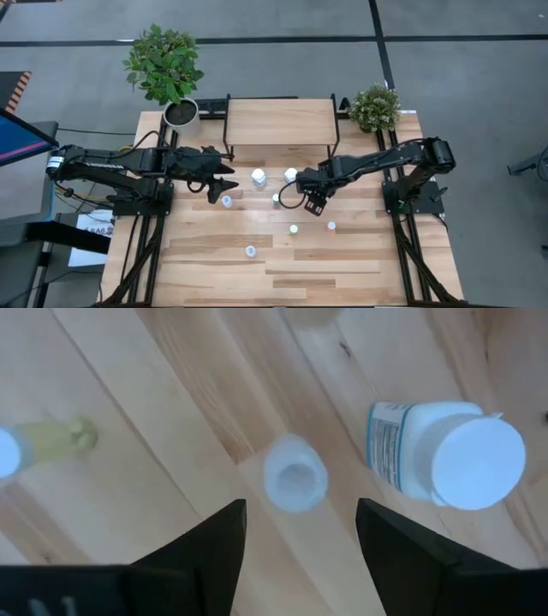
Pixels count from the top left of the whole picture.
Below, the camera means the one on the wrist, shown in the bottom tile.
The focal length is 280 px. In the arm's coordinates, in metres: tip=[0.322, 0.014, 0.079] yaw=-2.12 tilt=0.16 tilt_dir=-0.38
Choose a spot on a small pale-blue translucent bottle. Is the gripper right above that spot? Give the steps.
Small pale-blue translucent bottle: pixel (294, 474)
Going straight down, the gripper lands at: (301, 491)
Gap right in the image ≈ -0.003 m
Gap up in the image ≈ 0.007 m
Image right, in the arm's axes = (cos(yaw), sin(yaw)) = (cos(-2.12), sin(-2.12)) = (-0.522, -0.853)
Image up, in the arm's axes = (-sin(yaw), cos(yaw)) = (0.853, -0.522)
Move = gap right × image right + gap up × image up = -0.003 × (-0.522, -0.853) + 0.007 × (0.853, -0.522) = (0.008, -0.001) m
Goal = tip + move = (0.322, 0.014) + (0.008, -0.001) = (0.330, 0.013) m
Distance to move = √(0.008² + (-0.001)²) = 0.008 m
Lined up (within 0.02 m)? 0.008 < 0.02, so yes
